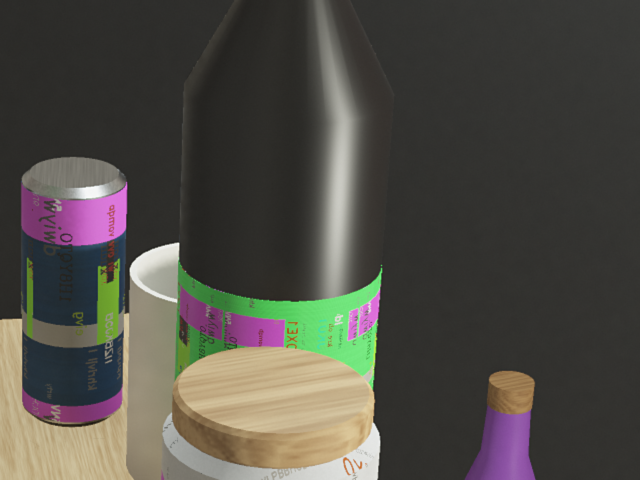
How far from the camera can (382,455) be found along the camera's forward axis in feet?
5.437

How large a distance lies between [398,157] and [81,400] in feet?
1.980

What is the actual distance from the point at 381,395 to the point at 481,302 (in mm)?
132

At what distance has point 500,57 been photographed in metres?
1.493

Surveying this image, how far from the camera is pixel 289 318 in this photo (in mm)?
800

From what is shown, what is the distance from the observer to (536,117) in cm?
149.8

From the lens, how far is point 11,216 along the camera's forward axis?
1733 millimetres

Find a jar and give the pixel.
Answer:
(270,419)

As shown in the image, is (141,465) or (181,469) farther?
(141,465)

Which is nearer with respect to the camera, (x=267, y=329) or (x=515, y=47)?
(x=267, y=329)

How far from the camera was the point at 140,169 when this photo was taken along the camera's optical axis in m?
1.661

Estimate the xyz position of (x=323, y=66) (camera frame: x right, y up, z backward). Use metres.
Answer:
(0.001, 0.069, -0.773)

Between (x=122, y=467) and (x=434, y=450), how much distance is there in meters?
0.690

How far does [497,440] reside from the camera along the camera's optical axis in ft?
4.190

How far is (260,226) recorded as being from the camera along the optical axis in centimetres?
78.6

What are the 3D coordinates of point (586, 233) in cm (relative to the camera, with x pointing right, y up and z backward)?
(20.8, 0.5, -151.3)

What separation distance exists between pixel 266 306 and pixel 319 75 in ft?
0.325

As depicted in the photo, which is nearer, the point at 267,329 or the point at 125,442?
the point at 267,329
